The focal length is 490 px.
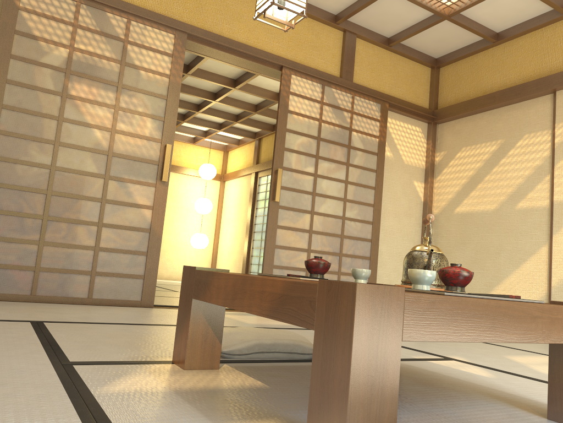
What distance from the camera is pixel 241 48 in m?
4.36

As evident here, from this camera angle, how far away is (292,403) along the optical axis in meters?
1.36

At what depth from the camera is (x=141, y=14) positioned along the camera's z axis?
3920mm

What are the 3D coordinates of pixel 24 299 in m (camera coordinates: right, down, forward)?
(-1.76, 0.60, 3.34)

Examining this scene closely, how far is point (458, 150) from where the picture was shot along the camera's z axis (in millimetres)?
5333

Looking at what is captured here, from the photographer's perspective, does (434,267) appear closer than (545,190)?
Yes

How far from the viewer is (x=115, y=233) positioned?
145 inches

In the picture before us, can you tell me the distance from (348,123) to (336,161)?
0.43m

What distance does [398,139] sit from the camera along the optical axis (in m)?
5.39

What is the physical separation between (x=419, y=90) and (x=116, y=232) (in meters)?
3.76

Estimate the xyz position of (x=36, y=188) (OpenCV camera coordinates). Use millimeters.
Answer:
(-1720, -160, 3423)

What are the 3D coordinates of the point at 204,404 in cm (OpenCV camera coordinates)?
(-20, 50, 127)

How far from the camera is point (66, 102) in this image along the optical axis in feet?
11.7

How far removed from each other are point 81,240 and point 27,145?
2.49 feet

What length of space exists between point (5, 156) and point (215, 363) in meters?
2.50

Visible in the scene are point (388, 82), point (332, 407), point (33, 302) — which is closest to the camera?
point (332, 407)

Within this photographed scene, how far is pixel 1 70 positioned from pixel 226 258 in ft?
23.1

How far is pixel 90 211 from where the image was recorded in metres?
3.60

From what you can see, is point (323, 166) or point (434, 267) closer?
point (434, 267)

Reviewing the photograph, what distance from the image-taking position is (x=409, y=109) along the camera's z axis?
17.6 ft

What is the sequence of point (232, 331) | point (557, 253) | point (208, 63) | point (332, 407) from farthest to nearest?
point (208, 63), point (557, 253), point (232, 331), point (332, 407)

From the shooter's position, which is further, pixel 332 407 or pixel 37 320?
pixel 37 320

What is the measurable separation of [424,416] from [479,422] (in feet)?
0.48
